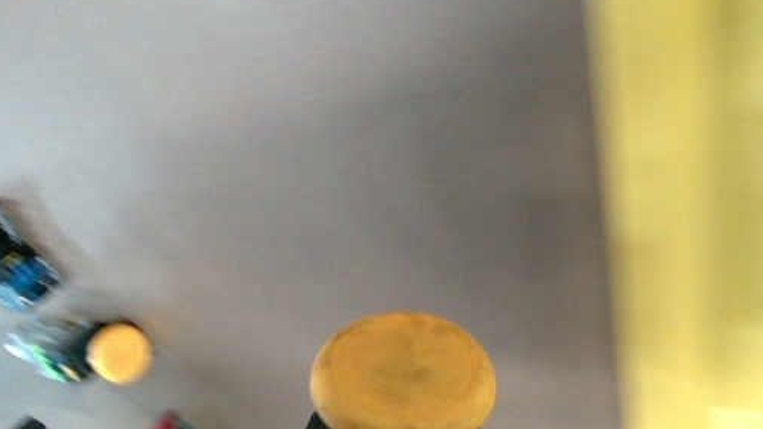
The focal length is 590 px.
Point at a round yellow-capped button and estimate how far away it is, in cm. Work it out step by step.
Location: (402, 382)
Edge pixels: (310, 384), (494, 384)
Apparent size = 494 - 310 = 184 px
Physical size: about 3.8 cm
Depth = focal length * physical size / apparent size = 590 * 3.8 / 184 = 12.2 cm
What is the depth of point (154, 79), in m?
0.271
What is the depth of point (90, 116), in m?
0.306
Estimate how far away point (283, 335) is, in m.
0.345
